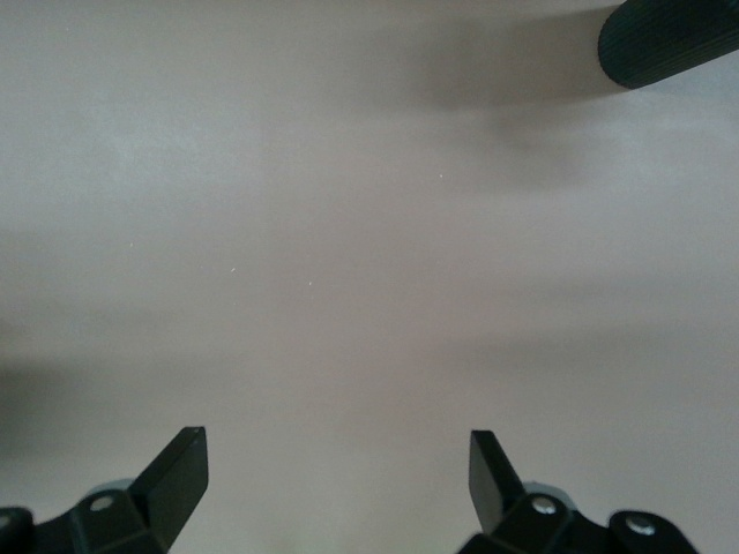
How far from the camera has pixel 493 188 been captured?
1.803ft

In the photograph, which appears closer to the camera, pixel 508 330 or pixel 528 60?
pixel 528 60

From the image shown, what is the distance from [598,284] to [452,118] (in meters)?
0.283

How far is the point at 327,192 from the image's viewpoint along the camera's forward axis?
54.9 cm

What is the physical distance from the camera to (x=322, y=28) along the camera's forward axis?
515 mm

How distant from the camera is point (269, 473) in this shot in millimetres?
620

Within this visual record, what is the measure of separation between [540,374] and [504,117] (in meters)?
0.335

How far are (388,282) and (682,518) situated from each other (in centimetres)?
54.9

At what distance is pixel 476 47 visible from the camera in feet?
1.705

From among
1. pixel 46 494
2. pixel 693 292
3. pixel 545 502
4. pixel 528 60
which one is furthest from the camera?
pixel 46 494

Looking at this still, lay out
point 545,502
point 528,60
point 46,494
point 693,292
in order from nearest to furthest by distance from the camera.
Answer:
point 545,502, point 528,60, point 693,292, point 46,494

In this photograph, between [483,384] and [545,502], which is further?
[483,384]

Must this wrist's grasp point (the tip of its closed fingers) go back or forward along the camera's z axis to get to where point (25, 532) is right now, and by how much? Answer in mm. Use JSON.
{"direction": "back", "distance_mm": 63}

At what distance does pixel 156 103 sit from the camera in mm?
528

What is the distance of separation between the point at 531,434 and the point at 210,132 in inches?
22.60

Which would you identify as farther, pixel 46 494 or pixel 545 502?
pixel 46 494

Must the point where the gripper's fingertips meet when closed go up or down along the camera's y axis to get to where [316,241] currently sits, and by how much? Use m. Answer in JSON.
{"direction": "up", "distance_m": 0.106}

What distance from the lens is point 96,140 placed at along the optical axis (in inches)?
21.09

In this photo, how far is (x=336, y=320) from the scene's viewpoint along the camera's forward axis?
0.579m

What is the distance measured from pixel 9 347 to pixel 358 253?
1.567 feet

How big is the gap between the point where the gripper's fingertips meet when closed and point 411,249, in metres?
0.415

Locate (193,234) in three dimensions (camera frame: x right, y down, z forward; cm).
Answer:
(-22.4, -5.5, 55.8)

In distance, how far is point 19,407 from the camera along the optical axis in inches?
23.61

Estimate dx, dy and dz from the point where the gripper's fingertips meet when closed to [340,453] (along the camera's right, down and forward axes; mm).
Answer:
(-34, 181, 451)

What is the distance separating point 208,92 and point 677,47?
48.9cm

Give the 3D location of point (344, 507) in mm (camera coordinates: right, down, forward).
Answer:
(-39, 324, 631)

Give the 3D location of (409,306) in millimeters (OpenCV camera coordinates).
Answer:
(47, 36, 577)
